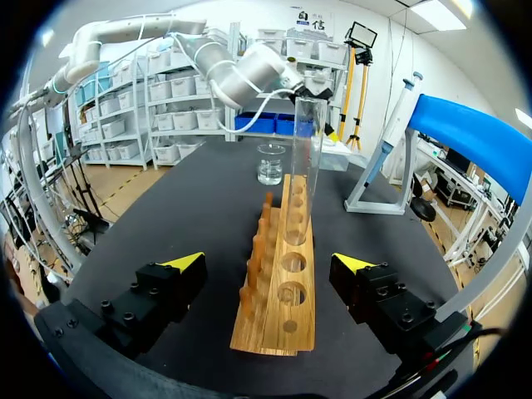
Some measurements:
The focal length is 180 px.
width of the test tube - 1.8 centimetres
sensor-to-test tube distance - 10.6 centimetres
